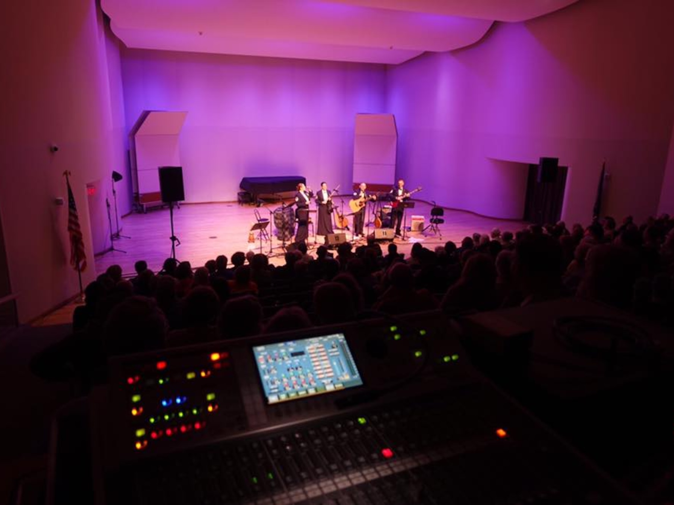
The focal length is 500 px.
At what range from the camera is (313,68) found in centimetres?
1717

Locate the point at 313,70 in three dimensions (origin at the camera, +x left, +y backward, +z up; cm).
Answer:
(80, -1718, 626)

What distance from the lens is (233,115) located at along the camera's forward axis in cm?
1657

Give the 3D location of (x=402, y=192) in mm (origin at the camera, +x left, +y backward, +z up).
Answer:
(-1576, -12098, 1442)

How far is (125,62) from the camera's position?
14999 millimetres

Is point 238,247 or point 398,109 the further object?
point 398,109

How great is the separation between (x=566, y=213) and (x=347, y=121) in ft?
29.8

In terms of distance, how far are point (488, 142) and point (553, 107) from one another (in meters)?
2.50

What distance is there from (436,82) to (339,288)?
14186mm

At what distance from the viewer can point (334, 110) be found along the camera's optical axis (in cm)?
1777

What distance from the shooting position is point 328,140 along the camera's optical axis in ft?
59.0

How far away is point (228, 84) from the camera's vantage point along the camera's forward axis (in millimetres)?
16317

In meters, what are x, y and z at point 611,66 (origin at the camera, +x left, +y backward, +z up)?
(-5.40, -9.92, 3.66)

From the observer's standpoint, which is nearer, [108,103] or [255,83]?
[108,103]

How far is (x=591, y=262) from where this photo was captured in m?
2.86

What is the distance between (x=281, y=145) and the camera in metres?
17.4

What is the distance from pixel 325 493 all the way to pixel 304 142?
56.1 feet

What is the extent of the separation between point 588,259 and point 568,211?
30.4 ft

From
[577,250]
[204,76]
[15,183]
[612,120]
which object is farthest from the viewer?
[204,76]

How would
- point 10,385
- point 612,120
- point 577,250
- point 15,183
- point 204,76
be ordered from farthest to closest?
point 204,76, point 612,120, point 15,183, point 577,250, point 10,385

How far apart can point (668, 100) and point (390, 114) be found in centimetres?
929

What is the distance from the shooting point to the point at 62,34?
742 centimetres

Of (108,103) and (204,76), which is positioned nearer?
(108,103)
